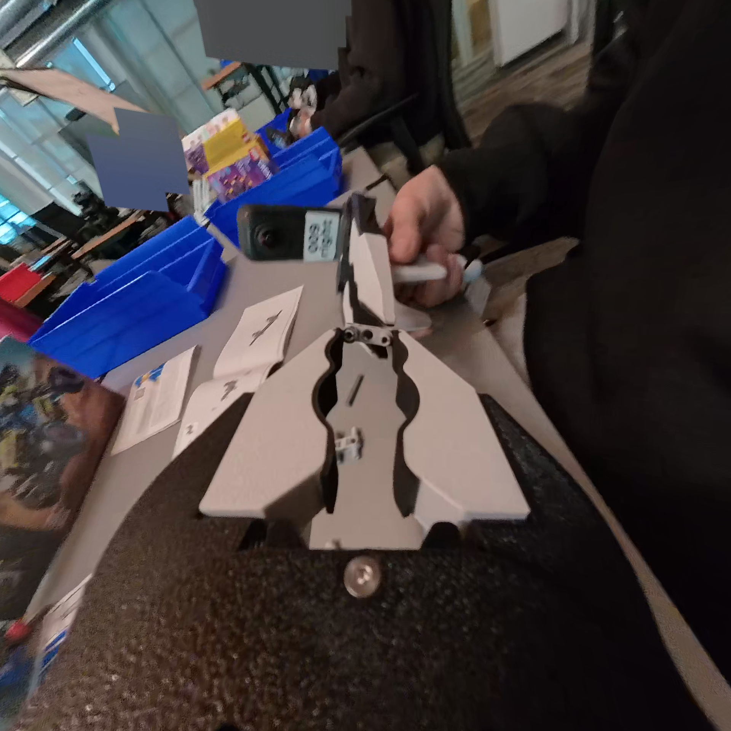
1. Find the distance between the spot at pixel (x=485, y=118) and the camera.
247 cm.
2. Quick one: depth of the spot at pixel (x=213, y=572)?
5 cm.
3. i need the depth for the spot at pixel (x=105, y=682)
4 cm.
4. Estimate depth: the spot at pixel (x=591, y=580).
5 cm.
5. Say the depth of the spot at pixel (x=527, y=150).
26 cm.
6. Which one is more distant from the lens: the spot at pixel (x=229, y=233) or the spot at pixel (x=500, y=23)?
The spot at pixel (x=500, y=23).
